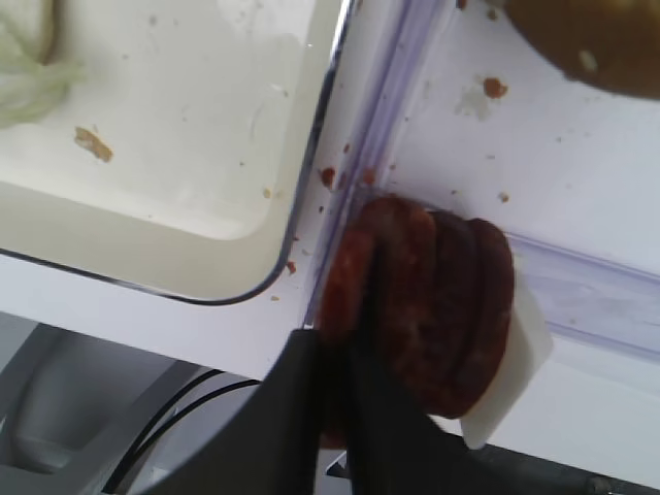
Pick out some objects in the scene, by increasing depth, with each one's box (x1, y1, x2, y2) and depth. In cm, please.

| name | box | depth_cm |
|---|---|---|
| green lettuce piece | [0, 23, 82, 128] | 13.4 |
| clear plastic tray | [321, 0, 660, 358] | 15.1 |

